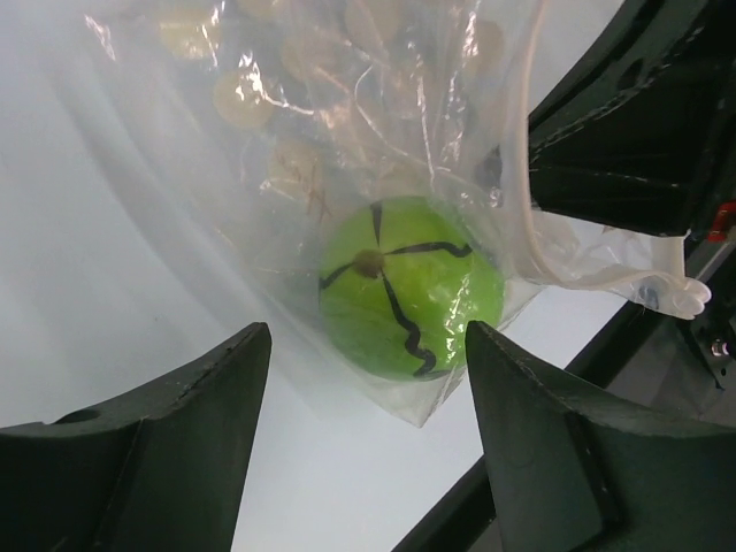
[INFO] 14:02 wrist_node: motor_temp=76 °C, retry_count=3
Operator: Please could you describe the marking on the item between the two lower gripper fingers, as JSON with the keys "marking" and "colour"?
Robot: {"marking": "lines spreading out from a central spot", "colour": "black"}
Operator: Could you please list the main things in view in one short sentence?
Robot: A clear plastic bag holding a green round object and some pale tan round shapes, with black gripper fingers around it, over a white surface.
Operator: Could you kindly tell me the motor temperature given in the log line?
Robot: 76 °C
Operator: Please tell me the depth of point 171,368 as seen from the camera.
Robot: 19.4 centimetres
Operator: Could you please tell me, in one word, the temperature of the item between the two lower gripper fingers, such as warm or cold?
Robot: Unknown
